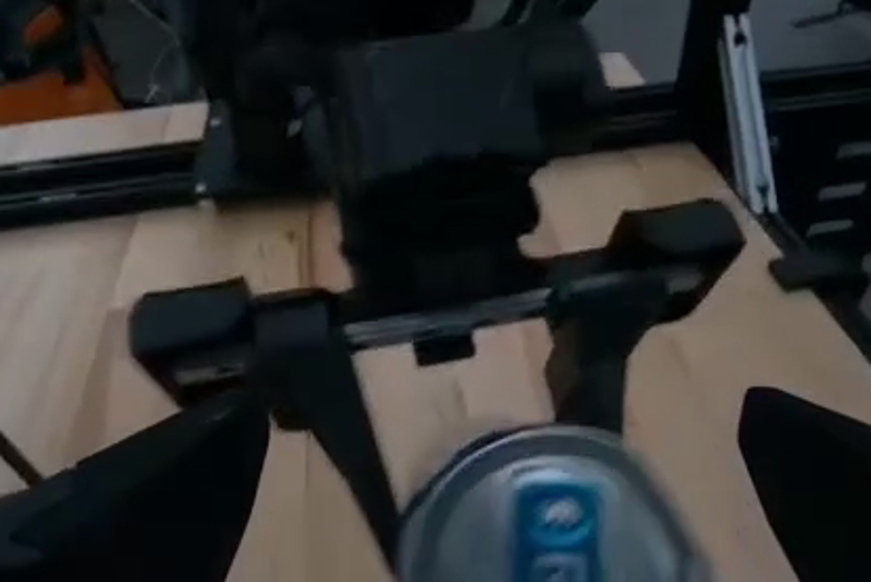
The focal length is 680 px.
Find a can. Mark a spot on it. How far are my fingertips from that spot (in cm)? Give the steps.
Where the fingertips would meet: pixel (512, 420), depth ≈ 11.0 cm
Can: pixel (550, 566), depth ≈ 11.8 cm
Ahead = object depth - fingertip depth = 11.8 - 11.0 = 0.8 cm
Right of the fingertips ≈ 0.8 cm
Down from the fingertips ≈ 2.7 cm
Distance = √(ahead² + right² + down²) = √(0.8² + 0.8² + 2.7²) = 2.9 cm
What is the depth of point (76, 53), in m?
2.003
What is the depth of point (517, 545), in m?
0.121
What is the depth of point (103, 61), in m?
2.141
